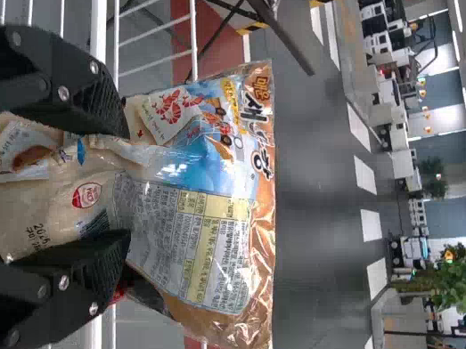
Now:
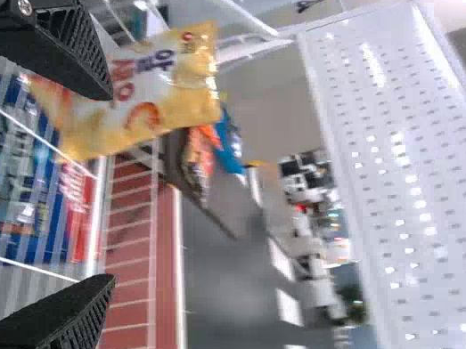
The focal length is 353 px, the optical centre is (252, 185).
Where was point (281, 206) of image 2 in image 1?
[361, 70]
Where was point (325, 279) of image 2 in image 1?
[405, 151]
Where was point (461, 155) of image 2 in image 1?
out of view
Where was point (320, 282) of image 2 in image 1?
[399, 154]
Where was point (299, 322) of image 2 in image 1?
[376, 191]
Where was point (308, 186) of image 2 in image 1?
[394, 46]
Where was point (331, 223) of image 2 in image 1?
[417, 91]
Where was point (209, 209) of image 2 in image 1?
[280, 24]
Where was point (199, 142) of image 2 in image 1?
out of view
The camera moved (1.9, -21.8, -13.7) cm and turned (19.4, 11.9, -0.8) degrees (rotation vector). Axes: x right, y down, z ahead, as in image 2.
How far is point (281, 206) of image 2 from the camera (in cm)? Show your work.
Match in image 1: (361, 70)
Lens distortion: small
With the camera's turn undone = (361, 70) rotated by (-19.4, -11.9, 0.8) degrees = (281, 197)
Shift in y = 197 - 206 = -9 px, too small to triangulate
Depth ≈ 681.4 cm
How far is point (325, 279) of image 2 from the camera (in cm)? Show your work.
Match in image 1: (405, 151)
Lens distortion: small
With the camera's turn undone = (405, 151) rotated by (-19.4, -11.9, 0.8) degrees = (326, 273)
Shift in y = 273 - 279 = -6 px, too small to triangulate
Depth ≈ 818.2 cm
